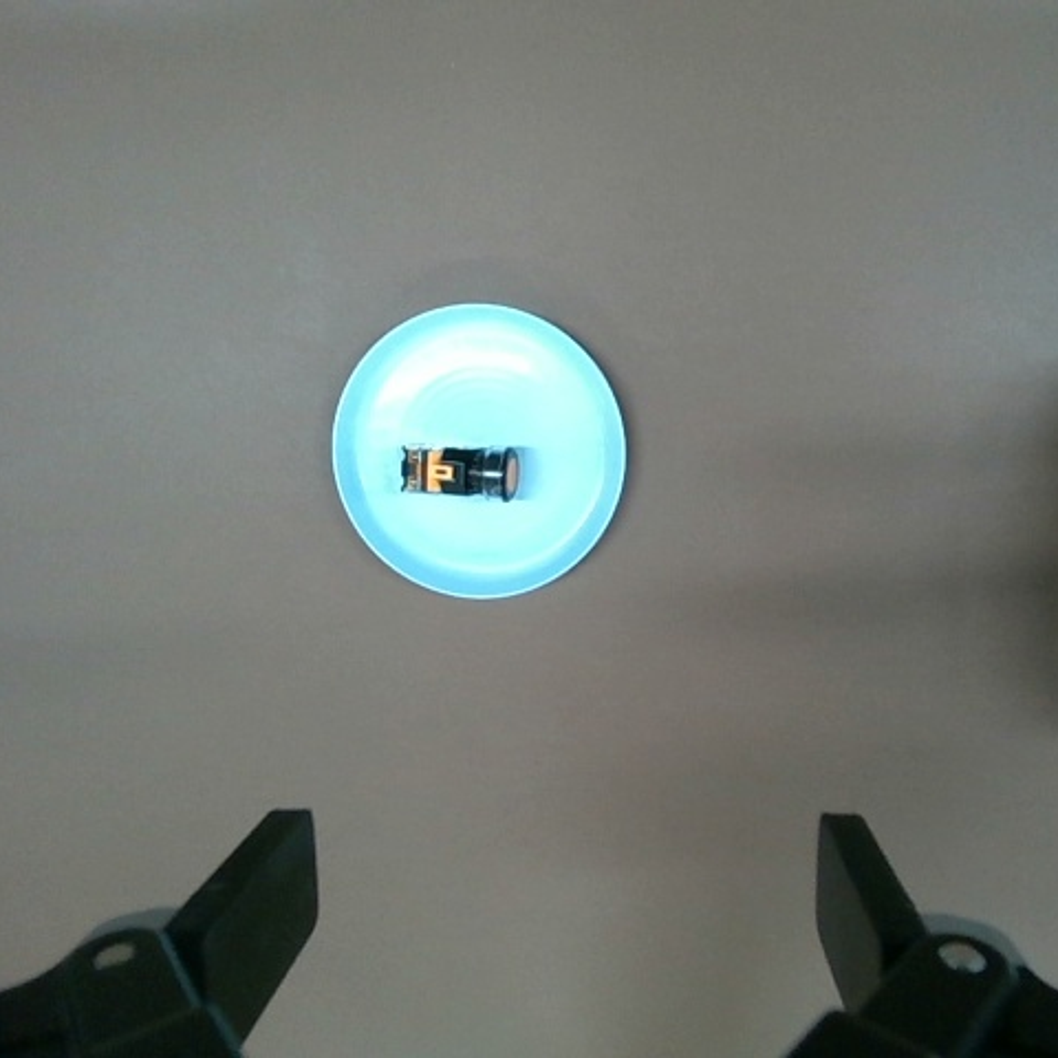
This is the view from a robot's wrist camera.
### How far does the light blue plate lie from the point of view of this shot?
54.2 cm.

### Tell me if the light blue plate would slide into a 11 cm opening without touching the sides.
No.

